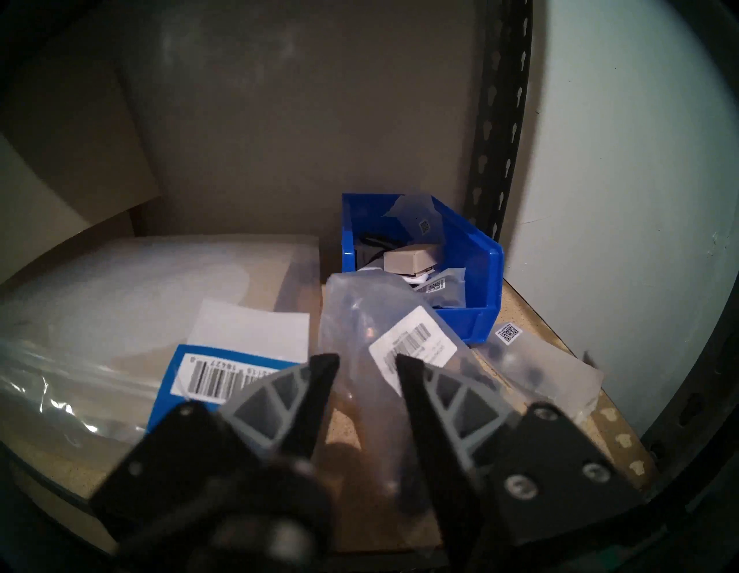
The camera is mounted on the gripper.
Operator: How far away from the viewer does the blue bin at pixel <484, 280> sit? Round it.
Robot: Approximately 19 cm
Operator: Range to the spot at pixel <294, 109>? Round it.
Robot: Approximately 30 cm
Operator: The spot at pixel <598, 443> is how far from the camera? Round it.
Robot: Approximately 13 cm
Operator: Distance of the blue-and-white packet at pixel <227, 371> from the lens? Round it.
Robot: Approximately 11 cm
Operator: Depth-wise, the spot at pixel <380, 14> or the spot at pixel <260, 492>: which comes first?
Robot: The spot at pixel <260, 492>
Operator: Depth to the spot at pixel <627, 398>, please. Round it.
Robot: Approximately 60 cm
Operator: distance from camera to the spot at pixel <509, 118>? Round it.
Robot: Approximately 28 cm
